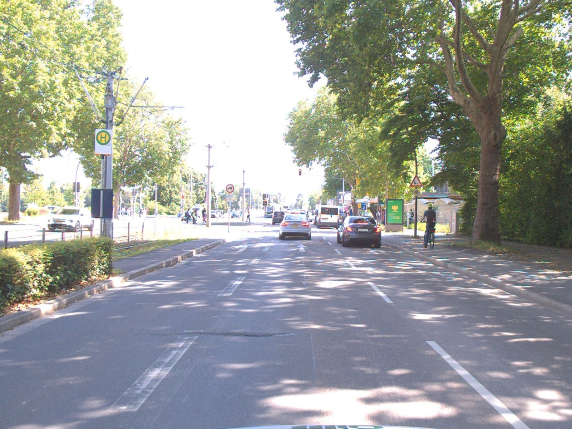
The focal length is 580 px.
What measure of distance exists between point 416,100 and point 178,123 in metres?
46.8

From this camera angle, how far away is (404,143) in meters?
36.2

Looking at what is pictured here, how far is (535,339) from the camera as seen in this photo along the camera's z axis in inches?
292

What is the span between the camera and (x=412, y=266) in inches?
706

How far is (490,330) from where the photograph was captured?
7938mm

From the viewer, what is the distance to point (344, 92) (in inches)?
1176

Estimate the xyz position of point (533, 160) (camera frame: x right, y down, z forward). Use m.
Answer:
(10.85, -2.24, 24.91)

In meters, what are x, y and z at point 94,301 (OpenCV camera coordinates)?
(-3.38, 1.48, 10.36)

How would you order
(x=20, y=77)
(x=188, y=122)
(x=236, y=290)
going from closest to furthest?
(x=236, y=290) → (x=20, y=77) → (x=188, y=122)

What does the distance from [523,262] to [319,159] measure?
49.5 meters

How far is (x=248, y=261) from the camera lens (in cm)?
1871

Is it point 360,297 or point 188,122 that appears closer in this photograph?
point 360,297

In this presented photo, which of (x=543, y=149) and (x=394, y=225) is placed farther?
(x=394, y=225)

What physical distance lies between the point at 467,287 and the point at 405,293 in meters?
1.96

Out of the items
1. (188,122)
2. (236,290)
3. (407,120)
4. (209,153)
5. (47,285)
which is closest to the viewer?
(47,285)

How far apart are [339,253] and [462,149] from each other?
44.2ft

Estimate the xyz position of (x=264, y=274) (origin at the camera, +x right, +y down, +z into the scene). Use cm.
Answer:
(-54, 143, 1445)

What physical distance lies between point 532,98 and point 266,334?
28510mm

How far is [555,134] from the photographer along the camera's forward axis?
2478 centimetres

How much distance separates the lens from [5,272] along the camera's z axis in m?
8.76

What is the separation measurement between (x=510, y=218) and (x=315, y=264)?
15.1 meters

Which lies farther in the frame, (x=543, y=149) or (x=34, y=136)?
(x=34, y=136)

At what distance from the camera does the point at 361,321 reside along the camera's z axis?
8.39 m
